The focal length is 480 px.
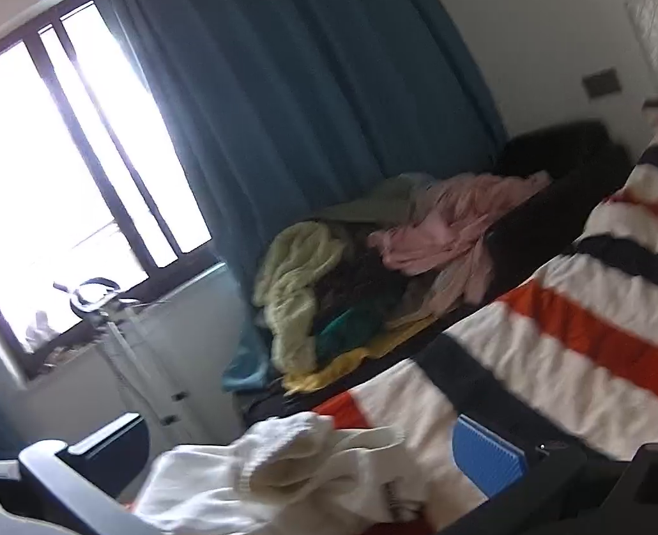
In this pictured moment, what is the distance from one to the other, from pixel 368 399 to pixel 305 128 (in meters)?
1.309

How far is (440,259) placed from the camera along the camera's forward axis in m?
1.453

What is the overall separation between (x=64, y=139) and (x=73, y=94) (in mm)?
209

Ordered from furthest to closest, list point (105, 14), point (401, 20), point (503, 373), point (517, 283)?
1. point (401, 20)
2. point (105, 14)
3. point (517, 283)
4. point (503, 373)

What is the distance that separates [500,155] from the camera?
2021mm

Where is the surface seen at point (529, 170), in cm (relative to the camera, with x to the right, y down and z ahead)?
(84.9, -42.2, 186.5)

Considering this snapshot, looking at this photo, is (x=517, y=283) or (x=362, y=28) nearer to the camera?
(x=517, y=283)

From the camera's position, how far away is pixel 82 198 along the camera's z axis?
1842 millimetres

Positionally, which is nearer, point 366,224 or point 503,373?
point 503,373

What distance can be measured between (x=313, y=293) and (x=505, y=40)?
1334 millimetres

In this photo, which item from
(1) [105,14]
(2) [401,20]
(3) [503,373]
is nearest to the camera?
(3) [503,373]

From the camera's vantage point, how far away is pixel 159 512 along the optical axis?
2.106 ft

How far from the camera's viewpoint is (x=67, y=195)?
1823mm

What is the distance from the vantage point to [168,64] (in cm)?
169.8

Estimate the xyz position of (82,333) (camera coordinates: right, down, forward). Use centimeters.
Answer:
(-104.2, 26.3, 180.9)

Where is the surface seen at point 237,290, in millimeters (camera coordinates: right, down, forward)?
(-363, 89, 1866)

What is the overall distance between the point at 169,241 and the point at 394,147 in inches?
40.26

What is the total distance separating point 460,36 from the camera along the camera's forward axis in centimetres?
197.5

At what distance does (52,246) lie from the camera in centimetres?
181.8

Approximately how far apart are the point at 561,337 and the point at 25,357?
6.628 feet

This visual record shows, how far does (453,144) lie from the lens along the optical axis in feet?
6.633

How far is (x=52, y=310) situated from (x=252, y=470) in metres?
1.704

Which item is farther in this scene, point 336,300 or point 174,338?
point 174,338
